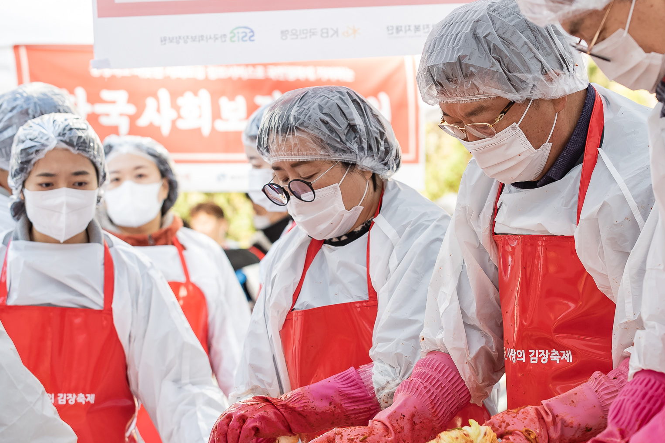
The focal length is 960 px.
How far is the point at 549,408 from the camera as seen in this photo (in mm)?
2204

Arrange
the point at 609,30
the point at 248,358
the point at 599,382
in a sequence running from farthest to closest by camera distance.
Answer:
the point at 248,358 → the point at 599,382 → the point at 609,30

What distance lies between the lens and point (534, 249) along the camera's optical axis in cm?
249

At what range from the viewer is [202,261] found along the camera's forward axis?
5222 mm

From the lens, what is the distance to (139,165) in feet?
17.7

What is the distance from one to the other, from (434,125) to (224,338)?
982 cm

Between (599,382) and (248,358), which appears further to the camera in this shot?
(248,358)

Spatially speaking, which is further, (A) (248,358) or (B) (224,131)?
(B) (224,131)

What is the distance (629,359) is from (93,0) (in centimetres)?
243

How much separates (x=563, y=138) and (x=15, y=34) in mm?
4134

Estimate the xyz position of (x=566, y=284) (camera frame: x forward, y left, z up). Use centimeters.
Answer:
(244, -61, -16)

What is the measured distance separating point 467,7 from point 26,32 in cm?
387

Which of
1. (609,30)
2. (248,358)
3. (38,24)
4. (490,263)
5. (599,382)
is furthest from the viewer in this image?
(38,24)

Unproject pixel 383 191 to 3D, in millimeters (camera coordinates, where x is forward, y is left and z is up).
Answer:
(3309, -176, 105)

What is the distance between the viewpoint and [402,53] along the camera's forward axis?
3.61 metres

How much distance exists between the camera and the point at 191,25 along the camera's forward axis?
3651 millimetres

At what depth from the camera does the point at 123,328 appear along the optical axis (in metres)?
3.78

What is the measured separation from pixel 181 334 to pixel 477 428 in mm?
1904

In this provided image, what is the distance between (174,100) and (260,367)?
3284 mm

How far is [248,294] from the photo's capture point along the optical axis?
6123 mm

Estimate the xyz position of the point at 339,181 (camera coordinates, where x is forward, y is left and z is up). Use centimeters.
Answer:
(316, -2, 13)

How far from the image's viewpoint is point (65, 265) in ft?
12.6
